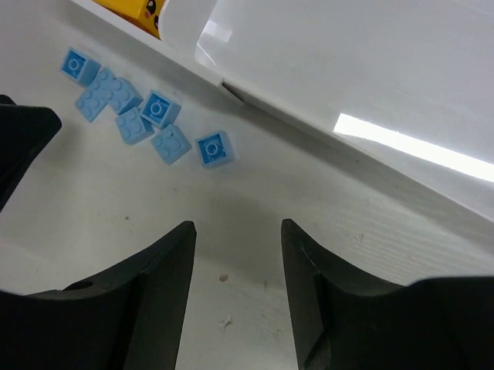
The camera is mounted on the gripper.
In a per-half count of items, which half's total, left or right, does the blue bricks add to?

left

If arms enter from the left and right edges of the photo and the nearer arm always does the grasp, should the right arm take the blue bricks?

no

